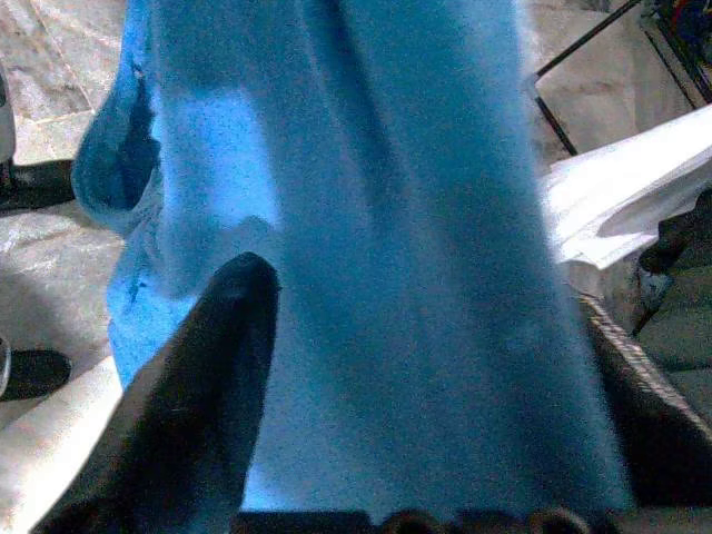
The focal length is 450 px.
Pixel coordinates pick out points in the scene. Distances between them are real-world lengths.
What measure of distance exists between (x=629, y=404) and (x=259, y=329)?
0.06 m

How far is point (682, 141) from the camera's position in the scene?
59.2 cm

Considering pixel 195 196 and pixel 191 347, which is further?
pixel 195 196

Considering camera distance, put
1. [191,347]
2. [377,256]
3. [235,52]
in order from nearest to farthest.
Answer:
[191,347], [377,256], [235,52]

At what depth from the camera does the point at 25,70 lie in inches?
27.25

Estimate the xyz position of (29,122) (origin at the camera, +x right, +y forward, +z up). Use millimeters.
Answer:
(-490, 677, 212)

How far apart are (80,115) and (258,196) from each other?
0.76 metres

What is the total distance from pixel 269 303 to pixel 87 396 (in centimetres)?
70.1

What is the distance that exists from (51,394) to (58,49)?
535 mm

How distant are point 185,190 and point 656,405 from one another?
117 millimetres

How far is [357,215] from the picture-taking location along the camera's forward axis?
9.4 centimetres

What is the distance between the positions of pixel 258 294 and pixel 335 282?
0.02 m

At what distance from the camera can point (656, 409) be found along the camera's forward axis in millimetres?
62

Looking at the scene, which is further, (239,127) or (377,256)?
(239,127)

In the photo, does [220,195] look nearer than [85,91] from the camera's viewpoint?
Yes

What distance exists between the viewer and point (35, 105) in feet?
2.25

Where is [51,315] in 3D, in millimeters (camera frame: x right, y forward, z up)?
(-441, 653, -74)

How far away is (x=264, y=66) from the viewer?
0.11 metres

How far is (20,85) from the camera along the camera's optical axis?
68.5 cm

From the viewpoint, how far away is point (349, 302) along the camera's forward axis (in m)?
0.10

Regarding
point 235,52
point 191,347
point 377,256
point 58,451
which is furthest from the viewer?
point 58,451

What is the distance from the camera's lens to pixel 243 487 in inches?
2.97

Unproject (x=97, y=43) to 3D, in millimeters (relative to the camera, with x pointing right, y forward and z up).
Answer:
(-426, 742, 364)
